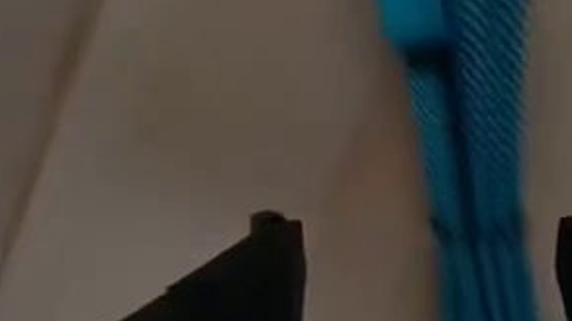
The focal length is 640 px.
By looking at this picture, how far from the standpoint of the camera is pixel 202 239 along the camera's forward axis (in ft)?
0.457

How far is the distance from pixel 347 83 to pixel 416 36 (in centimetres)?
1.7

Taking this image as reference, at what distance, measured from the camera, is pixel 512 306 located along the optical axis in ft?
0.473

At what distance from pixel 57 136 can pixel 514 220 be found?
0.318 ft

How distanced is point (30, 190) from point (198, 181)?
0.105 feet

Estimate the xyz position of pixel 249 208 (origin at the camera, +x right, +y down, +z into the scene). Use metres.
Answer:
(-0.007, 0.010, 0.137)

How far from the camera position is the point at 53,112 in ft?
0.419

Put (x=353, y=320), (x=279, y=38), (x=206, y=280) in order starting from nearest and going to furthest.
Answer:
(x=206, y=280), (x=279, y=38), (x=353, y=320)

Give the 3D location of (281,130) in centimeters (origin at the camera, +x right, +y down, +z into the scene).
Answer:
(-0.1, -0.6, 13.2)

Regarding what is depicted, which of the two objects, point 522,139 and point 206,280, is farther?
point 522,139

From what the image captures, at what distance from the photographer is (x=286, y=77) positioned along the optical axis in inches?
5.03

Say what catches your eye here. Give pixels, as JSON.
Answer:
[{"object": "teal USB-C cable", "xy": [441, 73]}]

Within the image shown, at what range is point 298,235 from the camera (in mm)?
105

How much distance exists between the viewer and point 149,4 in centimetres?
12.2

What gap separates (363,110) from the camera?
0.431ft

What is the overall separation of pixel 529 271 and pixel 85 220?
0.326 ft

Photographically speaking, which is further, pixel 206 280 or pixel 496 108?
pixel 496 108

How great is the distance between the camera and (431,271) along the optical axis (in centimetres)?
14.6
